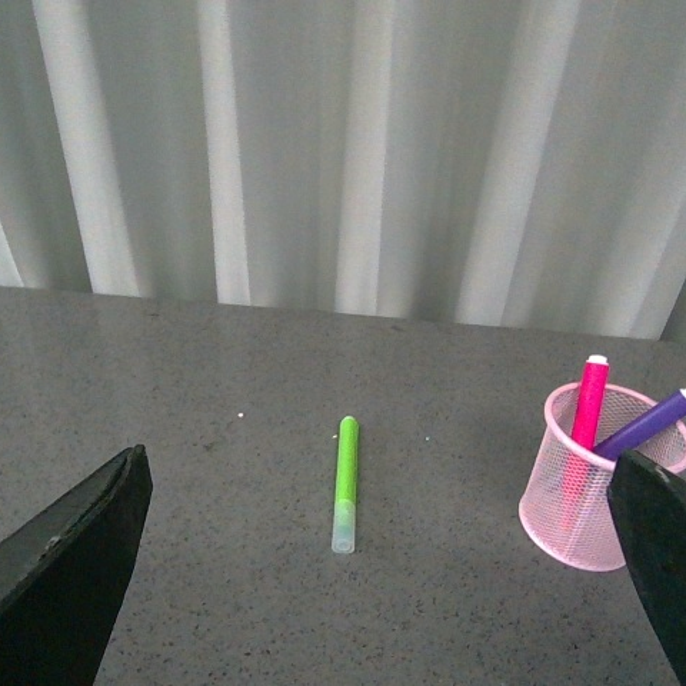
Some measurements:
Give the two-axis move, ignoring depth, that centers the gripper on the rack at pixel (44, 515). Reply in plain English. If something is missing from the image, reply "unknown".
unknown
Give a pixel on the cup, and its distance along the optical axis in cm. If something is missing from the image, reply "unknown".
(580, 498), 35.9 cm
